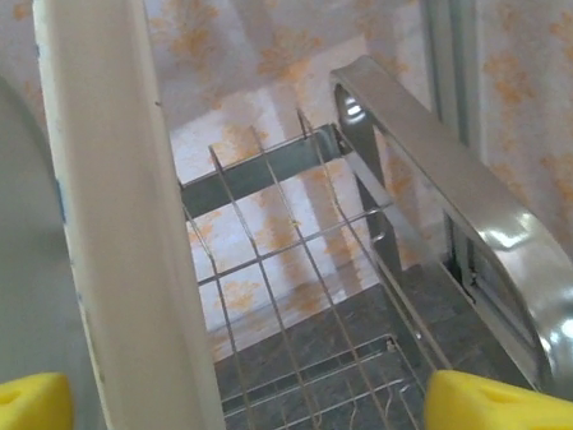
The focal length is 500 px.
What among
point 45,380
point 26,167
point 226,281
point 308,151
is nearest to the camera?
point 45,380

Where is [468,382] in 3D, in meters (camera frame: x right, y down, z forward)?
(0.030, 0.028, 0.086)

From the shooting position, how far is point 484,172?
19.1cm

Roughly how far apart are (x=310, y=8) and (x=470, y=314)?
0.280 meters

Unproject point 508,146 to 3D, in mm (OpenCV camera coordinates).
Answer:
(202, -63, 470)

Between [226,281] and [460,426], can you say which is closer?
[460,426]

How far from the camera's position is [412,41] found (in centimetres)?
44.8

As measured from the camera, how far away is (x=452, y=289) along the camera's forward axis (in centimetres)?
23.4

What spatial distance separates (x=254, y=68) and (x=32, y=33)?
0.171 metres

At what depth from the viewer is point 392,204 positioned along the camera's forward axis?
282mm

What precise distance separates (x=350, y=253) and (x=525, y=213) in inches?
17.05

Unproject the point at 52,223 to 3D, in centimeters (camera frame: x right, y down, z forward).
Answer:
(-11.7, 0.4, 24.1)

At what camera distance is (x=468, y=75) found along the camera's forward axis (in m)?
0.451

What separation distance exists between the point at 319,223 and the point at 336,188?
0.049 meters

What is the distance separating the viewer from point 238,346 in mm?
634

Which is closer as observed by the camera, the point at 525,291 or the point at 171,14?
the point at 525,291

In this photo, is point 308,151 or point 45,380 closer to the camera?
point 45,380

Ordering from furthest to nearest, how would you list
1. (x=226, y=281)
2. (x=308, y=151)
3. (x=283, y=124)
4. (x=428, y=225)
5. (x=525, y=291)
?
(x=428, y=225) > (x=226, y=281) > (x=283, y=124) > (x=308, y=151) > (x=525, y=291)

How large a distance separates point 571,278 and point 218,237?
389 millimetres

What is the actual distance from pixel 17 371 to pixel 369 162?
25.0 centimetres

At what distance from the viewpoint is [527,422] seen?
0.073 m

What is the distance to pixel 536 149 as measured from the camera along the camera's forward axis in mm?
434

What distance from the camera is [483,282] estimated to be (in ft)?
2.149
